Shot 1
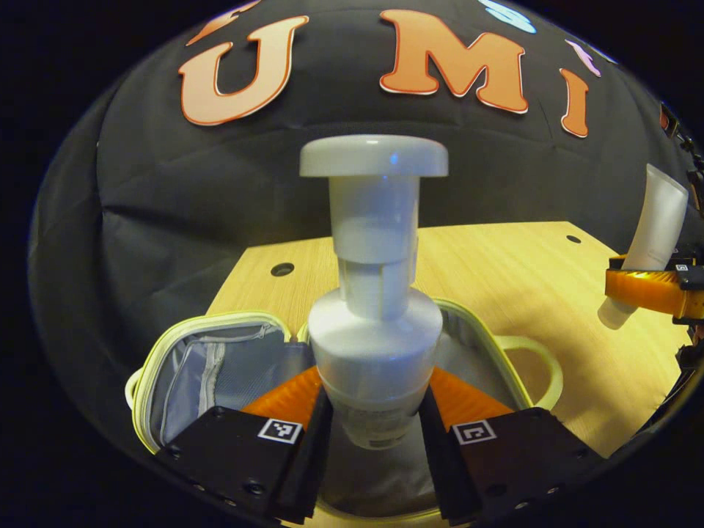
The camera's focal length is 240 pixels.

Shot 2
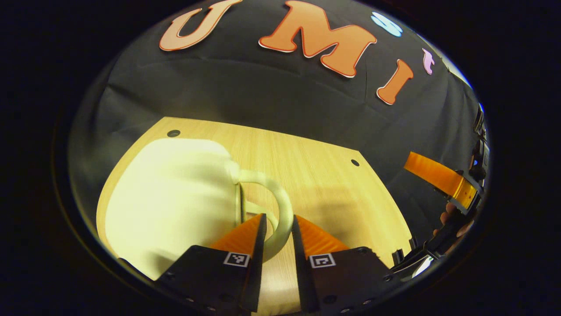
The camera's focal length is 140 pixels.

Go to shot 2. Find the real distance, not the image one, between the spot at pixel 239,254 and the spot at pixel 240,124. Straight-line distance, the spot at pixel 239,254 to the spot at pixel 240,124: 55.5 cm.
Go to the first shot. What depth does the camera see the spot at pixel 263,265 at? From the lens, the spot at pixel 263,265 is about 54.9 cm away.
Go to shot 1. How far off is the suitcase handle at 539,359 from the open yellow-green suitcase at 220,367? The distance separating the open yellow-green suitcase at 220,367 and the suitcase handle at 539,359 is roughly 46.0 cm.
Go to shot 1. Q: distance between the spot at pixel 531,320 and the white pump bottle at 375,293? The segment joining the spot at pixel 531,320 and the white pump bottle at 375,293 has a length of 39.5 cm.
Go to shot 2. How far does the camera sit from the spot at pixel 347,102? Along the camera's viewing axis, the spot at pixel 347,102 is 46.0 cm out.
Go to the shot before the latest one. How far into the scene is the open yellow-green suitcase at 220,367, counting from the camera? The camera sees the open yellow-green suitcase at 220,367 at a depth of 26.5 cm.
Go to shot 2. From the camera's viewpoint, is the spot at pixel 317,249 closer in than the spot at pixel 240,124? yes
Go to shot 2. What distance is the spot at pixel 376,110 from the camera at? The z-distance from the camera to the spot at pixel 376,110 is 48.0 cm.
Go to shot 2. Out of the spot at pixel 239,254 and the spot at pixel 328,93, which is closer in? Measured from the camera, the closer of the spot at pixel 239,254 and the spot at pixel 328,93 is the spot at pixel 239,254.
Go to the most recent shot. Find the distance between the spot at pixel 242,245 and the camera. Looking through the camera, the spot at pixel 242,245 is about 8.5 cm away.
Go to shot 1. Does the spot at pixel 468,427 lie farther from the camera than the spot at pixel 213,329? no
